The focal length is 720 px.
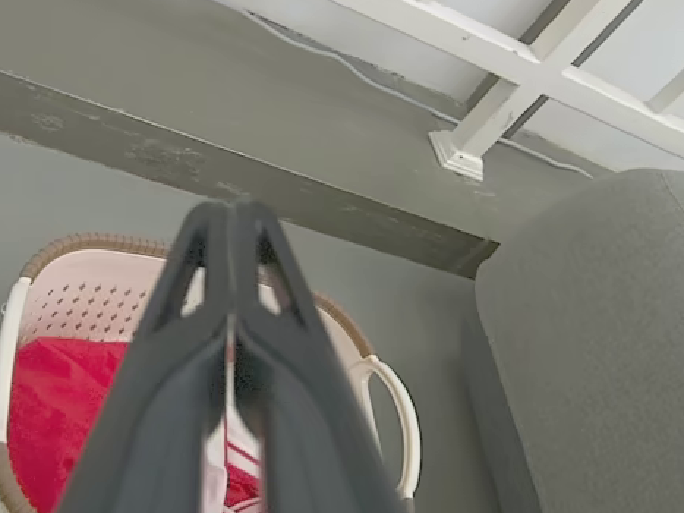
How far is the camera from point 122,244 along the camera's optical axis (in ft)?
1.64

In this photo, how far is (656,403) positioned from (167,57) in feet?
1.93

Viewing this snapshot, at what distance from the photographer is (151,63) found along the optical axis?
774 millimetres

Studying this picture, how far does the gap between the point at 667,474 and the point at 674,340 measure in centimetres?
9.7

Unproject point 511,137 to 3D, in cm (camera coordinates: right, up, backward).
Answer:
(26.7, 19.6, -120.3)

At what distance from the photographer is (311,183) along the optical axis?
813 mm

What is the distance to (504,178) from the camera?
1091mm

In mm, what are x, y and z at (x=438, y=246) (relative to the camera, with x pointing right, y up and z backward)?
(117, 15, -935)

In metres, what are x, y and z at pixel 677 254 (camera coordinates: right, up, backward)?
(0.263, 0.005, -0.627)

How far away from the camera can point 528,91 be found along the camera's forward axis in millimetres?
949

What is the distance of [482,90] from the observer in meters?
1.24

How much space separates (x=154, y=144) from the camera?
0.72 meters

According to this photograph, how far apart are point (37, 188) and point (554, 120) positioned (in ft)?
2.89

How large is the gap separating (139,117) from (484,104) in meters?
0.49

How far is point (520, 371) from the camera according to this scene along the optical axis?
0.70 m

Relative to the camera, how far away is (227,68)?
0.86 m
